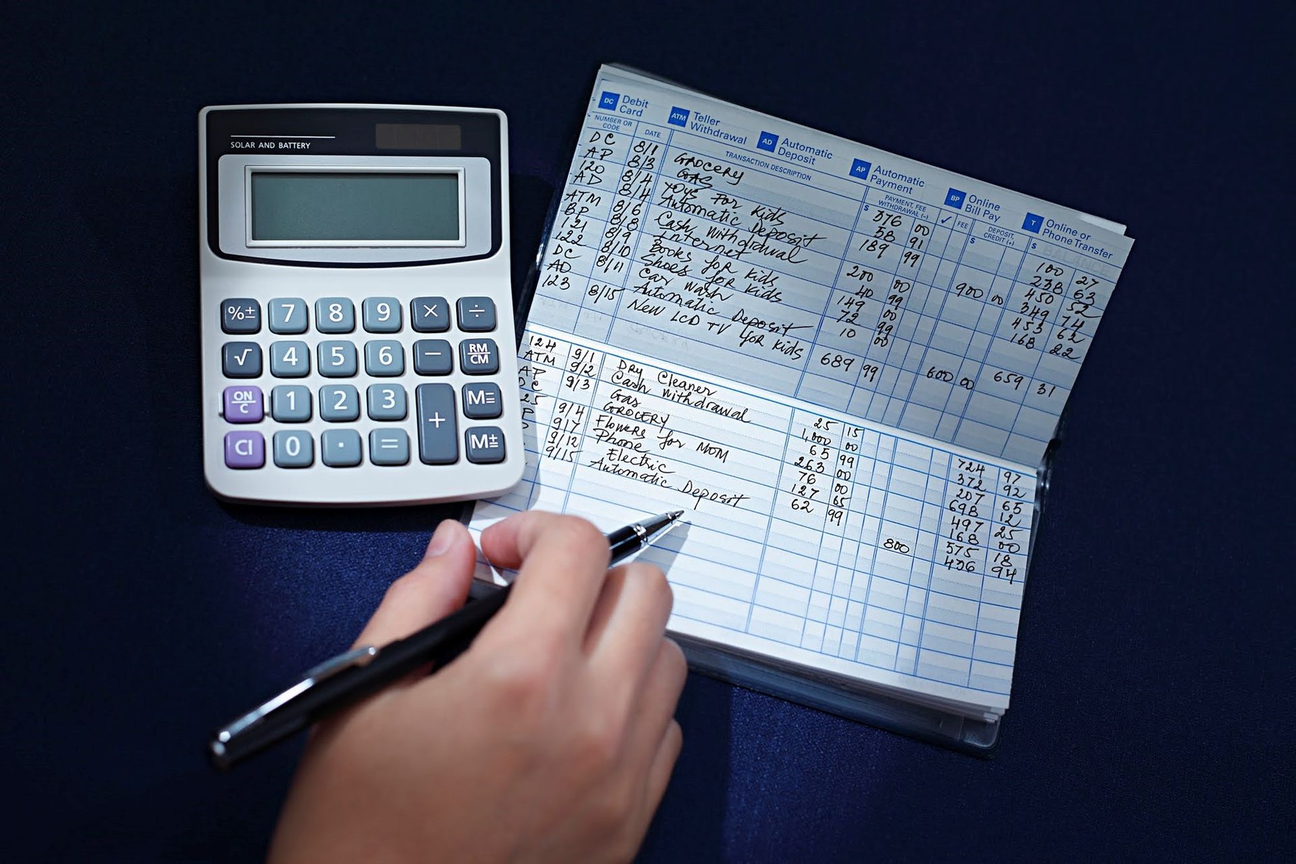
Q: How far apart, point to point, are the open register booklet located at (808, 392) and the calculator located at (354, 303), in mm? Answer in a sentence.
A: The open register booklet located at (808, 392) and the calculator located at (354, 303) are 133 millimeters apart.
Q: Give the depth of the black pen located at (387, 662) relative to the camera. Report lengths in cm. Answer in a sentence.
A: The distance from the camera to the black pen located at (387, 662) is 31.1 centimeters.
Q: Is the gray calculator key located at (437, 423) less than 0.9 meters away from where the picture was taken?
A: Yes
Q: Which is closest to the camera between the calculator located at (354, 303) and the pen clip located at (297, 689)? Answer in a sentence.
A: From the camera's viewpoint, the closer of the calculator located at (354, 303) and the pen clip located at (297, 689) is the pen clip.
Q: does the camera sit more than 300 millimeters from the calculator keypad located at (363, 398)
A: Yes
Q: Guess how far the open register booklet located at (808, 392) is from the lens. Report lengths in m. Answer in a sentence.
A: The open register booklet located at (808, 392) has a depth from the camera of 0.394 meters.
